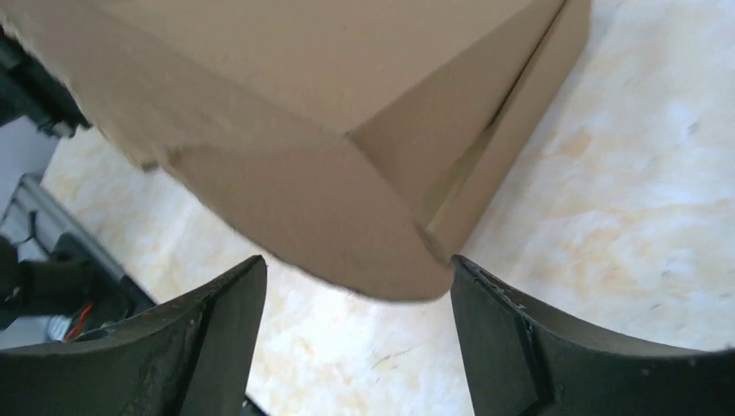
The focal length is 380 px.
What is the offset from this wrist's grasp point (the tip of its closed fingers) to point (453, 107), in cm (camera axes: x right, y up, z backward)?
(4.1, 6.5, -1.2)

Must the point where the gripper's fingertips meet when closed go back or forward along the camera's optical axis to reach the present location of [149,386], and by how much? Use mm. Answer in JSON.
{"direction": "back", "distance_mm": 82}

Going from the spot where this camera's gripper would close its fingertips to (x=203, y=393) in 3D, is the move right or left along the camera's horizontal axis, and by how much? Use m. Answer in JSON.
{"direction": "left", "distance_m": 0.036}

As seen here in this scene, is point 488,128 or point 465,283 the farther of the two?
point 488,128

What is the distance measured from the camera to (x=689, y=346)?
18.9 centimetres

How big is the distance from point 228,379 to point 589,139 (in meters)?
0.235

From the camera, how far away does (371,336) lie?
0.271m

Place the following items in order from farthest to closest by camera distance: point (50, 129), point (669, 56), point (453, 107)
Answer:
point (50, 129), point (669, 56), point (453, 107)

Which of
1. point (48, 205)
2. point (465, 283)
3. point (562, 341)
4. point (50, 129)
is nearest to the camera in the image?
point (562, 341)

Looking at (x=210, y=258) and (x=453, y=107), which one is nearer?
(x=453, y=107)

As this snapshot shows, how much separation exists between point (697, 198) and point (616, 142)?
0.164ft

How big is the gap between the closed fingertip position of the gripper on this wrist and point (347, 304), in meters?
0.146

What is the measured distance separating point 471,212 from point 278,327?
0.187 metres

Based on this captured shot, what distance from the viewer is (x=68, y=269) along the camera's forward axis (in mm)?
422

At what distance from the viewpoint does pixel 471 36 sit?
0.153 metres

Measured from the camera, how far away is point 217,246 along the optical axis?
36.5cm

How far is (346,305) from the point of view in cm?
28.6

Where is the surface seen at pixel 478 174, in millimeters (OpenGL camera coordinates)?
(61, 20, -207)

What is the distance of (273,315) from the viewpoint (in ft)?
1.039

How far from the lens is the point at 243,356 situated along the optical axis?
0.119 metres

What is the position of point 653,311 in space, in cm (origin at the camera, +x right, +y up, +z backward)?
(15.3, -5.4, -19.8)

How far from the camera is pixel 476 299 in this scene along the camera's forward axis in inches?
4.55

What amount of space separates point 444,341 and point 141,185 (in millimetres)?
398

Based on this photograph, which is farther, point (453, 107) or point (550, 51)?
point (550, 51)

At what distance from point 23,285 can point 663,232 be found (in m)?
0.546

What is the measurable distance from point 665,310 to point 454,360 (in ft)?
0.392

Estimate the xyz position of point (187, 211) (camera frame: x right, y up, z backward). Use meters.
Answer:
(-0.192, -0.001, -0.397)
